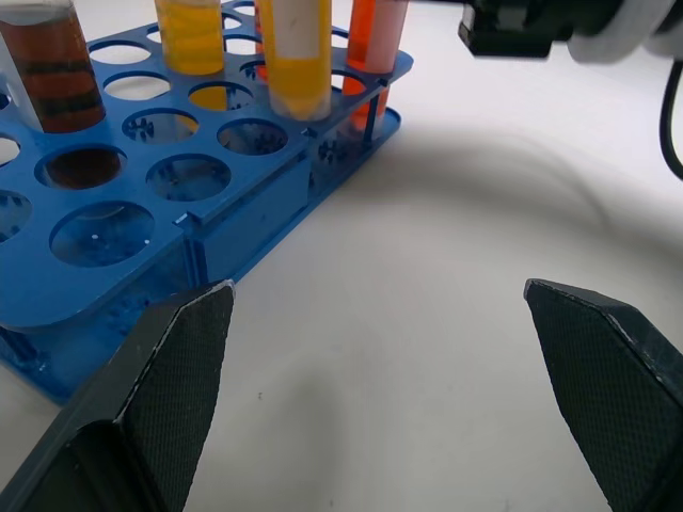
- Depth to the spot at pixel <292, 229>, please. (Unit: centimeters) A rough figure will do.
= 20
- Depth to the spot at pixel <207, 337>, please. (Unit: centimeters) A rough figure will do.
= 8
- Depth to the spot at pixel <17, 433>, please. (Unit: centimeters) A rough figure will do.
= 12
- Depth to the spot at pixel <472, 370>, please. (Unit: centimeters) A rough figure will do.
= 16
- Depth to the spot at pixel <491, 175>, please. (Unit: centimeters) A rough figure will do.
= 25
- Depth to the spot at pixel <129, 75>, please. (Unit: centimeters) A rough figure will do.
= 20
